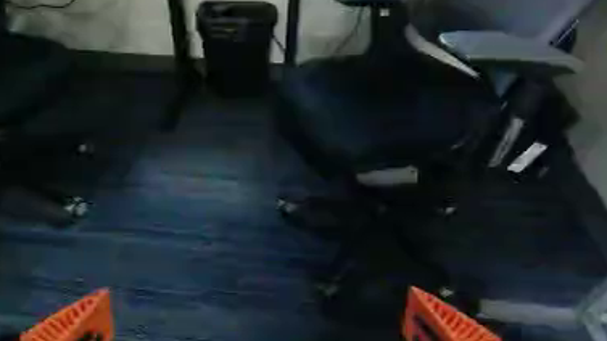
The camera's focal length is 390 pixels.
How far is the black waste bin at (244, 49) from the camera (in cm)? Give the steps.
Real size ≈ 31.8 cm
Opposite edges: (203, 49), (269, 49)
Apparent size = 269 - 203 = 66 px
Distance from the camera = focal length * real size / apparent size = 390 * 31.8 / 66 = 187.9 cm
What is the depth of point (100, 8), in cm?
206.4
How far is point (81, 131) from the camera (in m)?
1.77
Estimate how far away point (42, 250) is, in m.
1.30
